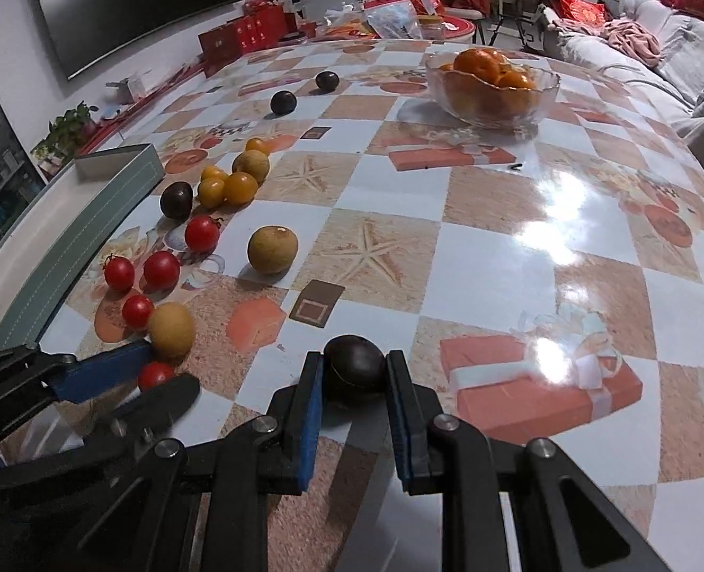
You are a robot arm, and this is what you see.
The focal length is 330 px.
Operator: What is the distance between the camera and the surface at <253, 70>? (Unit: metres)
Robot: 0.450 metres.
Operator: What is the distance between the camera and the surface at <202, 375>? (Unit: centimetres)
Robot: 14.0 centimetres.
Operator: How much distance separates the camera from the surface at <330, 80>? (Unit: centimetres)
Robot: 31.7 centimetres.
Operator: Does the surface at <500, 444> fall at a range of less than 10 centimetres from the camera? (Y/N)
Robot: Y.
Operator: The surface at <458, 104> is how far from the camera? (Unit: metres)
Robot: 0.227 metres.
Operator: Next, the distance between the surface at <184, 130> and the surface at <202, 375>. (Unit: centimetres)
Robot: 33.1 centimetres.
